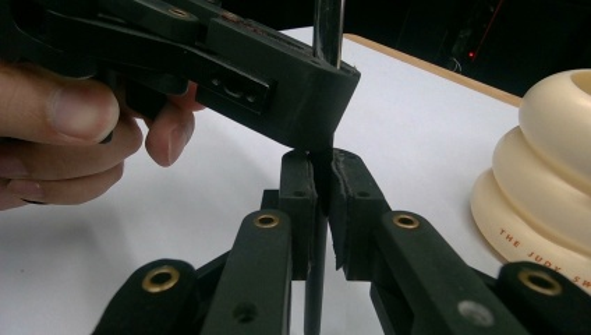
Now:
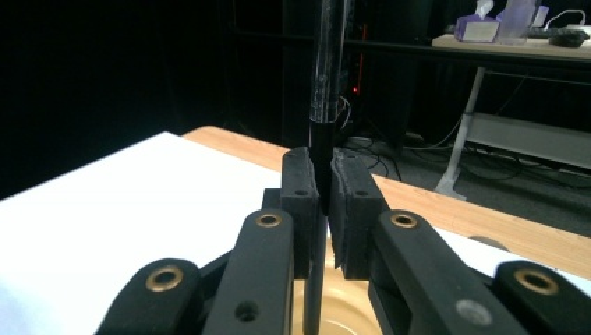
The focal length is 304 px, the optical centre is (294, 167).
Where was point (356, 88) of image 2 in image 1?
[472, 53]
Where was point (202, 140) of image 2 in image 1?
[350, 41]
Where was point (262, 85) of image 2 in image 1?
[379, 24]
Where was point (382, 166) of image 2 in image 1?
hidden
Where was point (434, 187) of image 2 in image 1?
hidden
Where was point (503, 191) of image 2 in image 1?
out of view
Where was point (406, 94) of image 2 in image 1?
[539, 67]
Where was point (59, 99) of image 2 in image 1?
out of view
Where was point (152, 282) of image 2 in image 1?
on the gripper
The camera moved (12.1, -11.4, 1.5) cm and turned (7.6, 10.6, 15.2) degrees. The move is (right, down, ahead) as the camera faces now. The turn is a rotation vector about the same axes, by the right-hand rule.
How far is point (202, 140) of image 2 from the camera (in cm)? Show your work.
In image 1: (350, 41)
Lens distortion: small
Without the rotation = (350, 41) rotated by (-7.6, -10.6, -15.2) degrees = (265, 84)
Parallax in x = 265 - 202 = 63 px
Pixels from centre = 265 - 294 = -29 px
Depth = (focal length · move right - pixels from centre · move ahead) / parallax = (304 · 12.1 - (-29) · 1.5) / 63 = (3678.4 - (-43.5)) / 63 = 3721.9 / 63 = 59.1 cm
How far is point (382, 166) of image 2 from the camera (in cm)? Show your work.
In image 1: hidden, so can't triangulate
Depth by eye ≈ 176.1 cm
